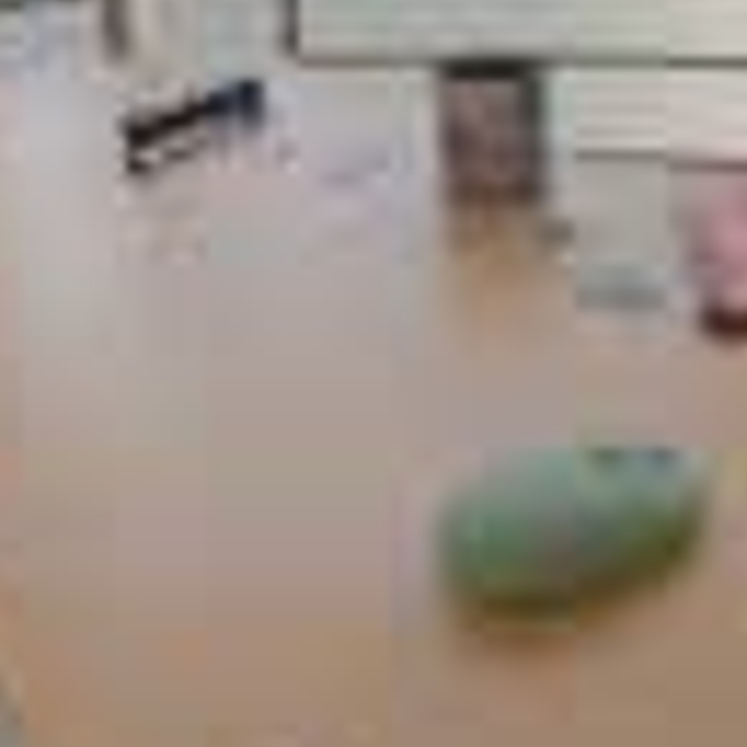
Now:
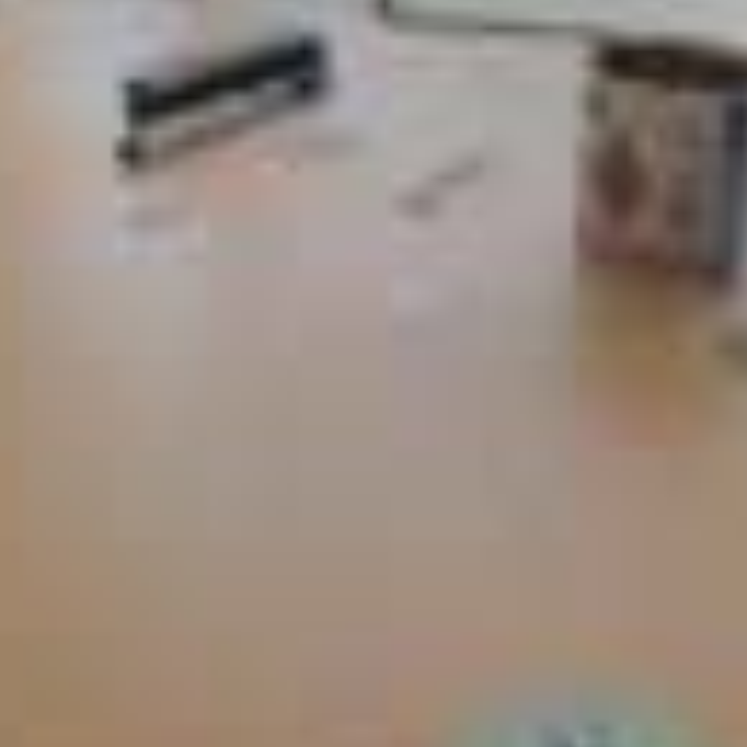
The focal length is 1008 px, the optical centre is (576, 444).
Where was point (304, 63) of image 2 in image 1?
[247, 97]
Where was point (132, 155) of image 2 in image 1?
[136, 169]
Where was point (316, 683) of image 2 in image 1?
[301, 396]
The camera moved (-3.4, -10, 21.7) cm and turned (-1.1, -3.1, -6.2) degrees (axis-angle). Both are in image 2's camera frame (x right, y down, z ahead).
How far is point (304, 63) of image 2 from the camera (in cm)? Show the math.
Match in image 1: (247, 97)
Lens distortion: too large to triangulate
Depth by eye ≈ 55.6 cm
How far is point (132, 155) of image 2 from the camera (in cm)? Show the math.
Match in image 1: (136, 169)
Lens distortion: too large to triangulate
Depth by eye ≈ 47.7 cm
